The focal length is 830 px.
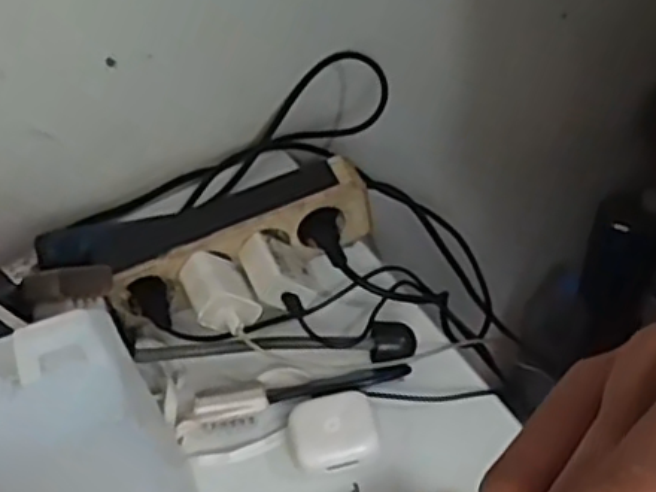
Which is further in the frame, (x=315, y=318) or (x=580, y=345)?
(x=580, y=345)

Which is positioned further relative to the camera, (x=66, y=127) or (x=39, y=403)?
(x=66, y=127)

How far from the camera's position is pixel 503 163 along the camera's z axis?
120.6cm

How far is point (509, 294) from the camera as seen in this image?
126.0cm

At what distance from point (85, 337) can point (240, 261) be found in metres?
0.247

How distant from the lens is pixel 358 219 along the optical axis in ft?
2.075

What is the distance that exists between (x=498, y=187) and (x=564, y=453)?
42.00 inches

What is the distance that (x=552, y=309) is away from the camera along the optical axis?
1.149m

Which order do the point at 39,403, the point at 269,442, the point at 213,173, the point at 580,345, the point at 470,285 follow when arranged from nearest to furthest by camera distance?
the point at 39,403, the point at 269,442, the point at 213,173, the point at 470,285, the point at 580,345

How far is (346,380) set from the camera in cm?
55.3

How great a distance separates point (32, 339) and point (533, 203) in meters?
0.963

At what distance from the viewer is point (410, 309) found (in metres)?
0.600

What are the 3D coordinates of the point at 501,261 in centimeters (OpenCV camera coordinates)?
(26.4, 2.4, 124.7)

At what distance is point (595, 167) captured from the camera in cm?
116.9

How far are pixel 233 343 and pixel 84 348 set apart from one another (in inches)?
7.48

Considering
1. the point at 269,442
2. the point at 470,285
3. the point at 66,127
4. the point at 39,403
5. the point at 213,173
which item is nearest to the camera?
the point at 39,403

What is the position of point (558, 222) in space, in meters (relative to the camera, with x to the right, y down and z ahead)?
(0.344, -0.035, 1.224)

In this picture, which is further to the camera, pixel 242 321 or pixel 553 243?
pixel 553 243

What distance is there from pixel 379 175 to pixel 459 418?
2.300 feet

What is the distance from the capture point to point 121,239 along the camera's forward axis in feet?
2.070

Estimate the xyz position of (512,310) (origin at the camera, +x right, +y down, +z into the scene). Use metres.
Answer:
(0.284, 0.100, 1.265)

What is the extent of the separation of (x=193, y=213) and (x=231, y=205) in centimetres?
4.2

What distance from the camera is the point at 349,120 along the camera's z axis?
0.775 meters
